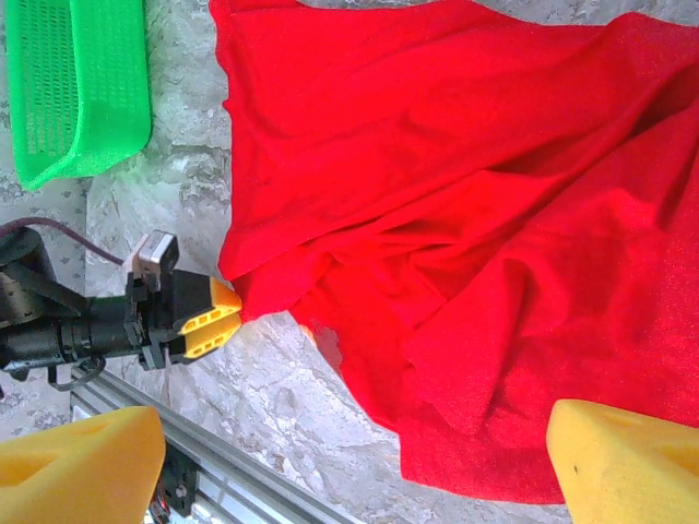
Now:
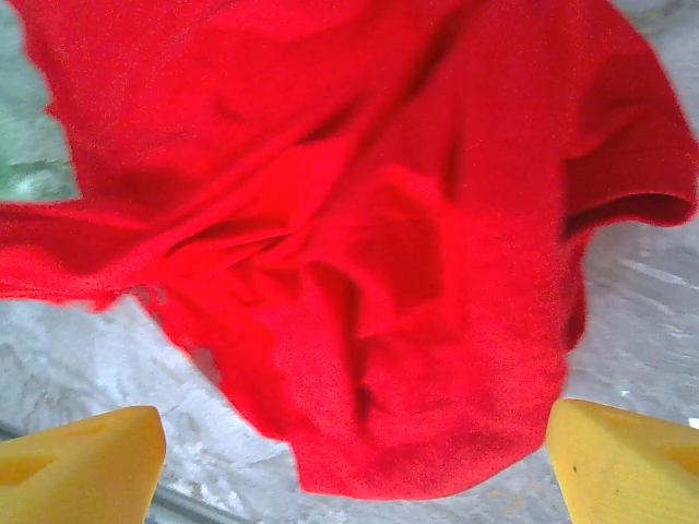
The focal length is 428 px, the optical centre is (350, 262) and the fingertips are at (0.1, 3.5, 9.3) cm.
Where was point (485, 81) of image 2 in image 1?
out of view
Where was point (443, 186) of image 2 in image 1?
[660, 213]
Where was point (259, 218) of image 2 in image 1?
[434, 224]
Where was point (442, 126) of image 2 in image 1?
[669, 164]
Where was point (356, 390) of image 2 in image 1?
[495, 387]
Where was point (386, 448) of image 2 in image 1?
[504, 448]
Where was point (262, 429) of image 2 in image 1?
[372, 413]
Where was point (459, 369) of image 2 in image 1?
[607, 382]
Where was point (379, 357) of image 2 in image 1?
[529, 359]
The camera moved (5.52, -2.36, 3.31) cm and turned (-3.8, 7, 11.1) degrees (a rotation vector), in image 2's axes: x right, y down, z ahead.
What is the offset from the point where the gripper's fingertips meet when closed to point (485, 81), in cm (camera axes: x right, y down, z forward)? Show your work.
Same point in image 1: out of view, so can't triangulate
Depth ≈ 11.3 cm
Right of the camera = (x - centre x) × depth / focal length = (485 - 350) × 11.3 / 428 = 3.6 cm
Down from the camera = (y - centre y) × depth / focal length = (81 - 262) × 11.3 / 428 = -4.8 cm
From the fingertips = (right, down, depth) - fingertips = (3.6, -4.8, 11.3) - (0.1, 3.5, 9.3) = (3.5, -8.3, 2.0) cm
Is that point where the fingertips would close? no
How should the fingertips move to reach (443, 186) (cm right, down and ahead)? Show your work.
Same point in image 1: (660, 213)
Lens distortion: small
With the camera's turn undone = (660, 213) rotated by (3.8, -7, -11.1) degrees = (574, 138)
Shift in x = 574 - 443 = 131 px
Pixels from centre = 574 - 350 = 224 px
Depth = (focal length × move right - pixels from centre × move ahead) / shift = (428 × 5.52 - 224 × 3.31) / 131 = (2362.56 - 741.44) / 131 = 1621.12 / 131 = 12.4 cm
Right of the camera = (x - centre x) × depth / focal length = (443 - 350) × 12.4 / 428 = 2.7 cm
Down from the camera = (y - centre y) × depth / focal length = (186 - 262) × 12.4 / 428 = -2.2 cm
From the fingertips = (right, down, depth) - fingertips = (2.7, -2.2, 12.4) - (0.1, 3.5, 9.3) = (2.6, -5.7, 3.1) cm
Is that point where the fingertips would close? no
